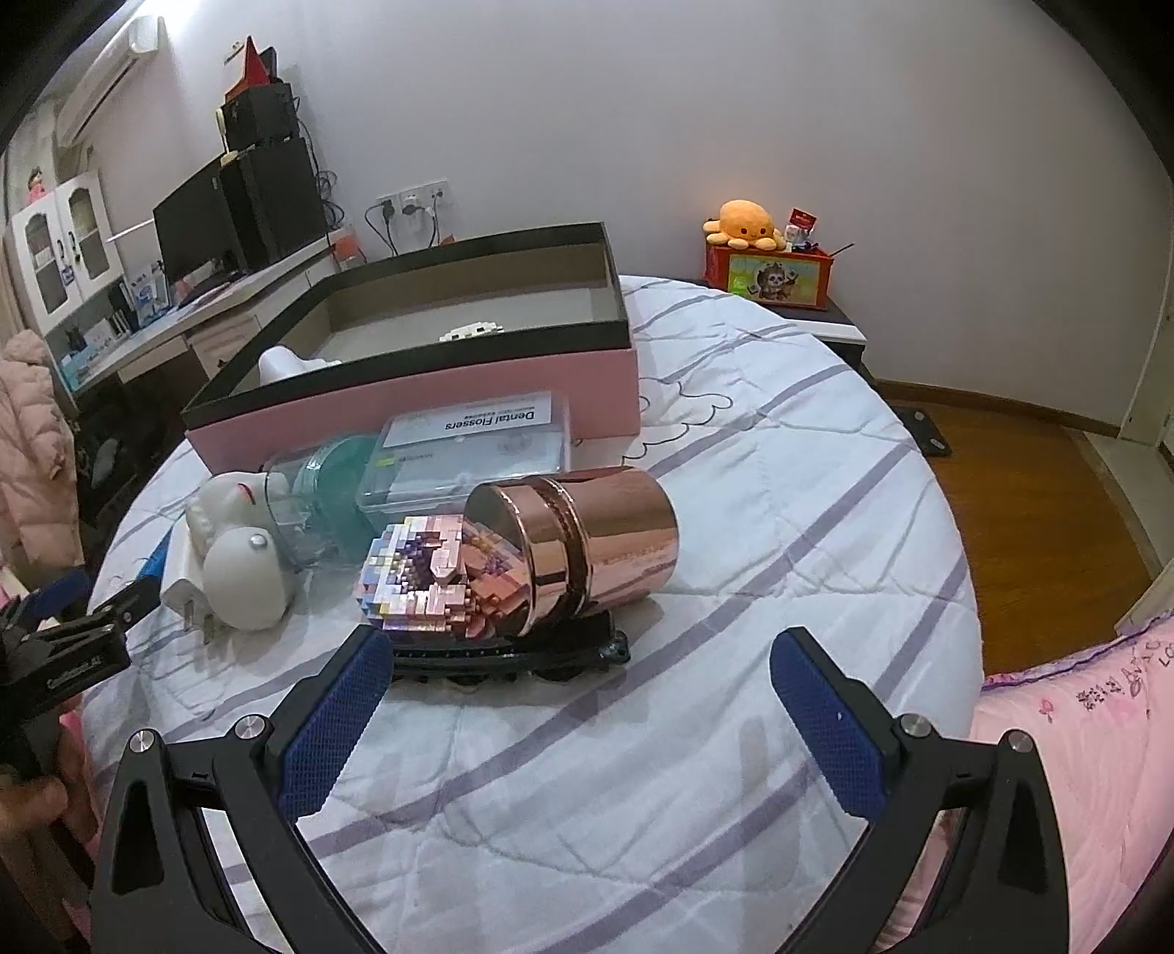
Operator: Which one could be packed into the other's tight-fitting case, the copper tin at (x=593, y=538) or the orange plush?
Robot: the copper tin
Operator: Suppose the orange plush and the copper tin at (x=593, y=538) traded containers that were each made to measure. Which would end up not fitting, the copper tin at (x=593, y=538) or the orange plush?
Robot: the orange plush
